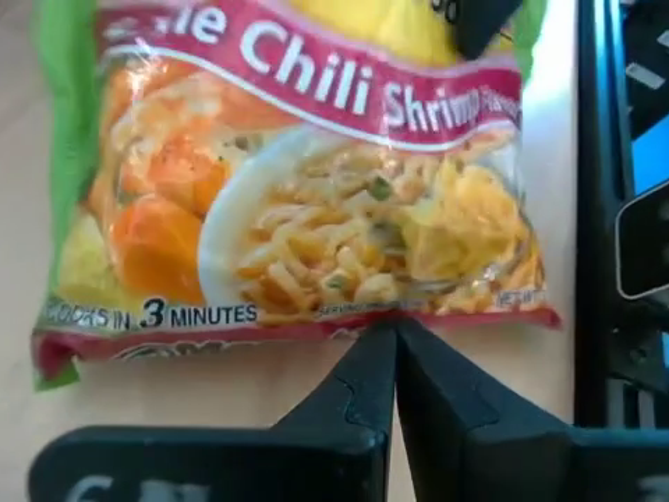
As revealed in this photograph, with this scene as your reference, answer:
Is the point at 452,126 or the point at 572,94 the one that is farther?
the point at 572,94

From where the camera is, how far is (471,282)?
115 mm

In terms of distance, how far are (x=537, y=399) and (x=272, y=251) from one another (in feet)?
0.339

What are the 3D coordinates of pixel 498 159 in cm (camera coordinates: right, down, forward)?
(4.2, -2.4, 11.5)

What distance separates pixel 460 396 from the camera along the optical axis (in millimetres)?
66

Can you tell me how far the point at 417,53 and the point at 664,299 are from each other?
0.111 m

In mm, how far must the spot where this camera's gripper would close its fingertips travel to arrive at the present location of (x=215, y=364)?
46

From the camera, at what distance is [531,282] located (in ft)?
0.420

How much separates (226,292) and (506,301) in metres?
0.076

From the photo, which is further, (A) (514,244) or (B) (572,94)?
(B) (572,94)

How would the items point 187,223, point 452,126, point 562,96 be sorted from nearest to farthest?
point 187,223 → point 452,126 → point 562,96

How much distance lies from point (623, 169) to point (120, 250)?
0.217 m

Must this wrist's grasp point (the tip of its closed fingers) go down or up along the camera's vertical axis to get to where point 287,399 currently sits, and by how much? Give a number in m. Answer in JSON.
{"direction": "down", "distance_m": 0.019}

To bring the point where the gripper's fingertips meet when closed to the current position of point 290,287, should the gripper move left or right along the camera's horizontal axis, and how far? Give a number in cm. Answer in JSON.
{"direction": "left", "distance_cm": 2.3}

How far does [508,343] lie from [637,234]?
0.063 meters

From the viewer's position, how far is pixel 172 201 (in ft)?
0.293

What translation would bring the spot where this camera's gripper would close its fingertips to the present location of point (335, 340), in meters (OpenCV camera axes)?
(-0.013, 0.006, 0.021)

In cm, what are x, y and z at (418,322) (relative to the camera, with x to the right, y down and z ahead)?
(1.9, 1.6, 10.2)

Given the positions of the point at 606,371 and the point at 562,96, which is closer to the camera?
the point at 606,371

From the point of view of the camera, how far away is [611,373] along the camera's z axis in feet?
0.493

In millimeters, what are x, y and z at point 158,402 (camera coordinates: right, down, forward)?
(-42, 36, 109)

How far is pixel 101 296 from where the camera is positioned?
9.0cm

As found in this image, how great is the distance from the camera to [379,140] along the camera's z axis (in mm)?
103

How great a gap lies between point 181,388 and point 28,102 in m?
0.097

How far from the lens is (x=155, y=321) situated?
9.2cm

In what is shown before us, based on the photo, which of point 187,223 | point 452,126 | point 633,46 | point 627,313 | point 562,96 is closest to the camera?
point 187,223

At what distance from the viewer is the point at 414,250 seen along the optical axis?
4.07 inches
